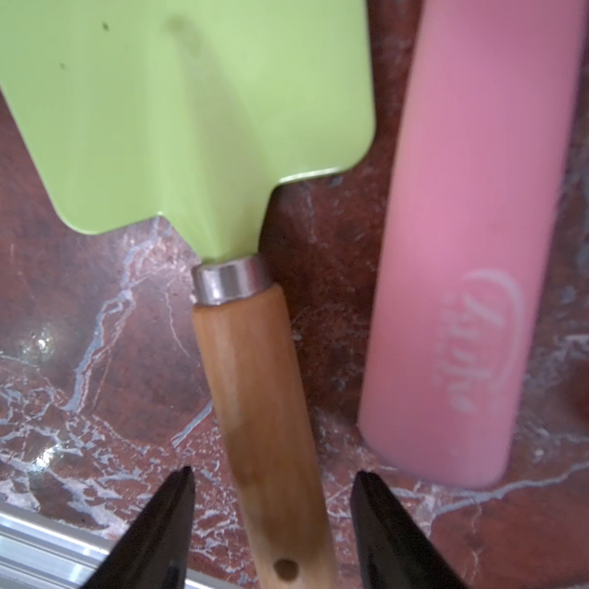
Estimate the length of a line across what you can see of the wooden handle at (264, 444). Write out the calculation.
Real size ≈ 2.2 cm
Edge pixels: (226, 454), (312, 434)
Size in the image = sqrt((312 - 226)^2 + (454 - 434)^2) = 88 px
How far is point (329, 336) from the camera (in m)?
0.09
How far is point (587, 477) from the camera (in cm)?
9.9
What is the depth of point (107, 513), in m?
0.14
